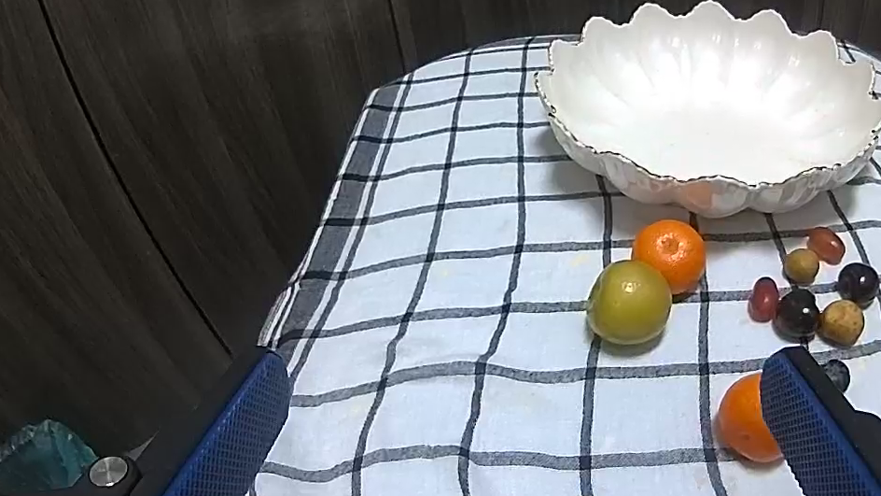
> If someone dragged the white scalloped bowl at column 715, row 114 to the large orange at column 668, row 245, would that drag bring the object closer to the camera or farther from it?
closer
> To land on the white scalloped bowl at column 715, row 114, should the large orange at column 668, row 245 move up or down on screen?
up
> Is the green fruit at column 632, row 295 wider than 10 centimetres across? (yes/no)
No
> To get the green fruit at column 632, row 295 onto the white scalloped bowl at column 715, row 114, is the required image direction down or up?
up
> left or right: which way must the white scalloped bowl at column 715, row 114 shift to be centred horizontally in the frame?
left
